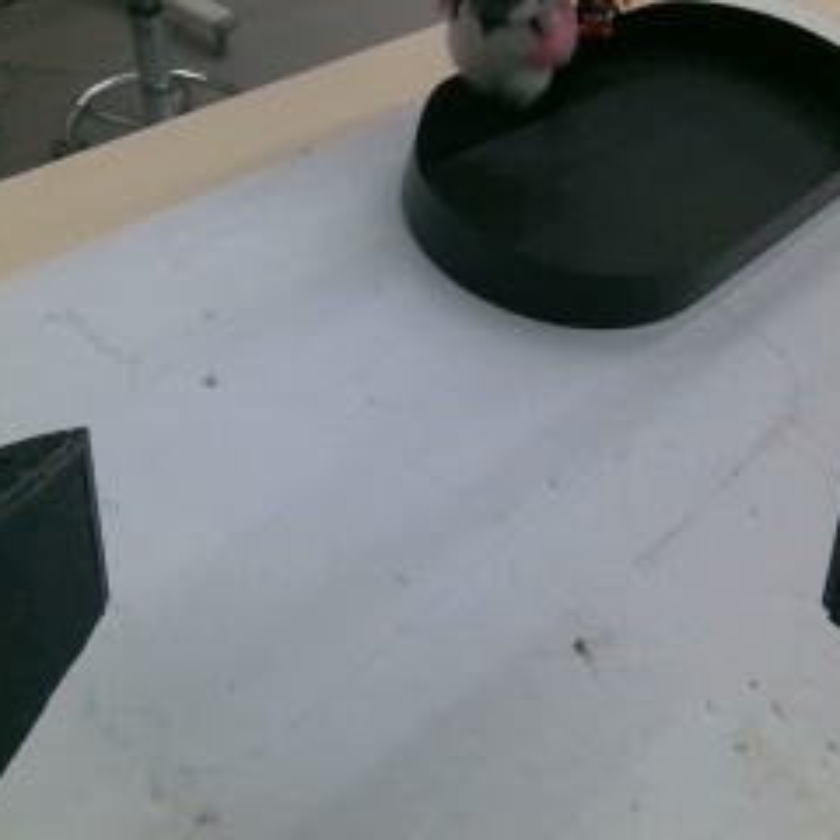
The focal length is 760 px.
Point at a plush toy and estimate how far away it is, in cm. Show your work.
Pixel: (516, 36)
Edge pixels: (449, 52), (572, 52)
Size in pixels = 572 - 449 = 123 px
True size ~ 5.5 cm
Depth = focal length * true size / size in pixels = 760 * 5.5 / 123 = 34.0 cm
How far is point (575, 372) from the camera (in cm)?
29.4
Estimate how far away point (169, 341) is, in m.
0.284
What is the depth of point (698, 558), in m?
0.250
